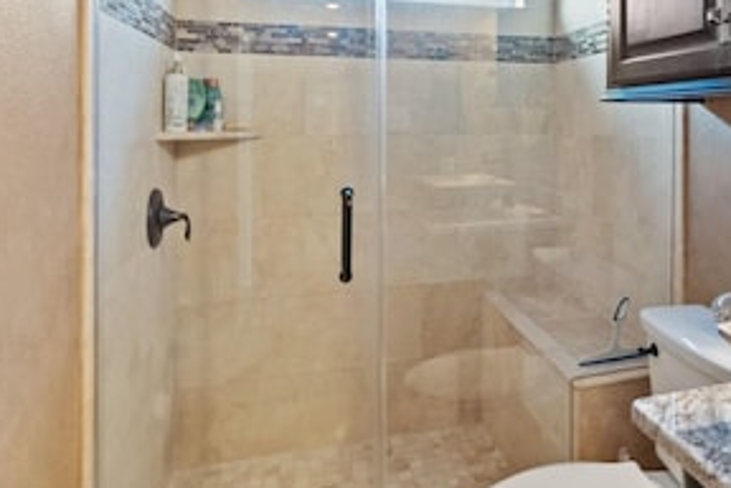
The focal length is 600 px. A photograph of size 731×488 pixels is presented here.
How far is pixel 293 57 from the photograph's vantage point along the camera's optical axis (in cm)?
223

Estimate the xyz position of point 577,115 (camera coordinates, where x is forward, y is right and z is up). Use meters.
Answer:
(2.11, 0.81, 0.49)

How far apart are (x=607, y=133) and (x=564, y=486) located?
1135mm

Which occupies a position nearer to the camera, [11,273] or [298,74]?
[11,273]

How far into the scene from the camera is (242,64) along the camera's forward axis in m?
2.22

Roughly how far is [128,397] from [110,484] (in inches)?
8.2

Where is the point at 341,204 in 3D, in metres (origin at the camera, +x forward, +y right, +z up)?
(2.27, -0.07, 0.17)

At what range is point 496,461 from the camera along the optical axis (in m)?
2.29

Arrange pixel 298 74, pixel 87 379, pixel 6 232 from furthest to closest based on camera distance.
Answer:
pixel 298 74
pixel 87 379
pixel 6 232

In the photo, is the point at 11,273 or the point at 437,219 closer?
the point at 11,273

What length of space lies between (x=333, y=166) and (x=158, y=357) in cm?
83

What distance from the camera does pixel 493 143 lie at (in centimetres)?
225

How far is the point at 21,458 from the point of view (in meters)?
1.25

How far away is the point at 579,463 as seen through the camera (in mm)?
1621

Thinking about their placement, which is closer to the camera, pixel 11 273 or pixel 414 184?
pixel 11 273

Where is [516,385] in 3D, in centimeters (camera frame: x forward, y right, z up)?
(216, 55, -47)

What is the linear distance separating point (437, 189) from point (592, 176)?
59cm

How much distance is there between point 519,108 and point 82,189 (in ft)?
4.85

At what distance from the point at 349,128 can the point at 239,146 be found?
1.30ft

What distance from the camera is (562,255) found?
2.26m

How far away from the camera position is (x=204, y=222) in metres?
2.32

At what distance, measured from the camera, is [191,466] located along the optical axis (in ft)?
8.07

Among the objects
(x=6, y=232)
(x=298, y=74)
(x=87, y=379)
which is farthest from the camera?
(x=298, y=74)
